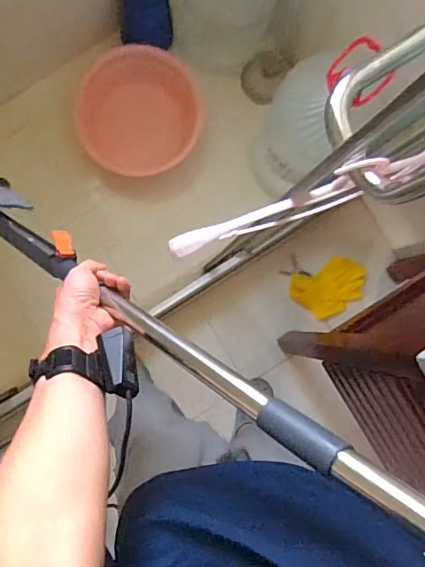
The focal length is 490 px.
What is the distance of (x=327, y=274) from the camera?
1473mm

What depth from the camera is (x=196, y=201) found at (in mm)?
1575

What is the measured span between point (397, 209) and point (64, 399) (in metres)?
1.23

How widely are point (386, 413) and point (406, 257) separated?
0.63 metres

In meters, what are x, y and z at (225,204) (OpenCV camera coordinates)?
(0.033, -0.238, 1.592)

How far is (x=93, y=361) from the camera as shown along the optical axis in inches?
18.41

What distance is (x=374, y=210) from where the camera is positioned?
1487 mm

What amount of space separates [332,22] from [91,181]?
0.76 metres

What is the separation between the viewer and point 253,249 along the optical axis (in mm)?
1389

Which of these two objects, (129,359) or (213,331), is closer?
(129,359)

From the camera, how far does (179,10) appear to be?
1353 millimetres

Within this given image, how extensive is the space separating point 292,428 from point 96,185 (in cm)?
126.0

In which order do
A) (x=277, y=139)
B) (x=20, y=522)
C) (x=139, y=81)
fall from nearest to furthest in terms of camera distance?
(x=20, y=522) < (x=277, y=139) < (x=139, y=81)

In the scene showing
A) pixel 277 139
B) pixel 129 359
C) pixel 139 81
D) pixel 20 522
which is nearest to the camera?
pixel 20 522

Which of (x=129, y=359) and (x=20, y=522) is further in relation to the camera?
(x=129, y=359)

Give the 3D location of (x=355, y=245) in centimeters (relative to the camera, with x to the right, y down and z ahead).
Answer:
(40.6, -9.9, 148.1)

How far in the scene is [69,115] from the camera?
1406mm

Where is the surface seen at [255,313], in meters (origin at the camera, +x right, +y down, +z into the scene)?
(0.129, 0.100, 1.535)

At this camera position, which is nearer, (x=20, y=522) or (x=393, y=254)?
(x=20, y=522)

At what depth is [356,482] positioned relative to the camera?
12.67 inches

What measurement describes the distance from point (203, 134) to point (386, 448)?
1.00 meters

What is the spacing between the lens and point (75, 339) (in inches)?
19.62

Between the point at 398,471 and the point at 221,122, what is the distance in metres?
1.06
